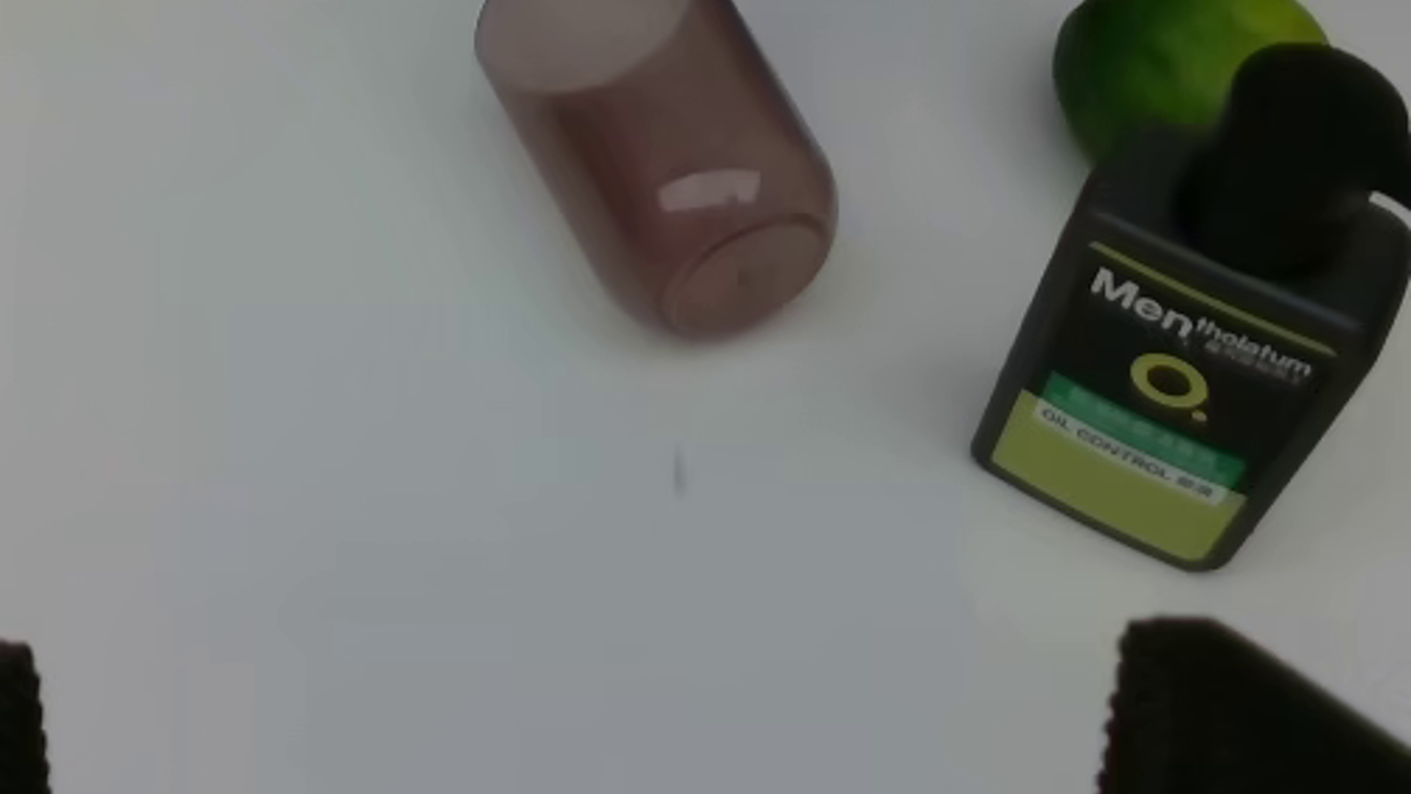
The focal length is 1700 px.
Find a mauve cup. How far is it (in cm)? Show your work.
Pixel: (657, 161)
Opposite edges: (560, 187), (768, 64)
Apparent size = √((768 - 560)² + (187 - 64)²) = 242 px
True size ≈ 6.0 cm
Distance = focal length · true size / apparent size = 1700 · 6.0 / 242 = 42.1 cm
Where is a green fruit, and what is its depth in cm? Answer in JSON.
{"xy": [1173, 49], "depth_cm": 44.0}
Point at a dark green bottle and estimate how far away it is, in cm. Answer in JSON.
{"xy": [1204, 340], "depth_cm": 34.0}
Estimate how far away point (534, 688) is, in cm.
38.7
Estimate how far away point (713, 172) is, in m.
0.401
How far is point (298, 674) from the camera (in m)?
0.388
